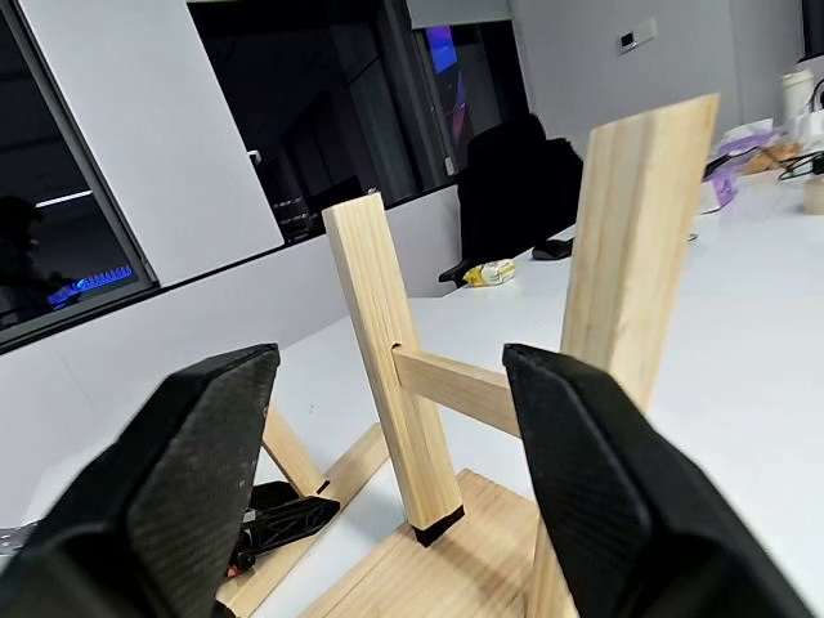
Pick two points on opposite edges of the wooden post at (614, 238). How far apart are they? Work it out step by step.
True size ~ 3.5 cm
Edges: (577, 230), (685, 254)
Size in pixels = sqrt((685 - 577)**2 + (254 - 230)**2) = 111 px
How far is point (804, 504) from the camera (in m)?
0.210
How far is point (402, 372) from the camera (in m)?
0.243
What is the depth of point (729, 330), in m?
0.388
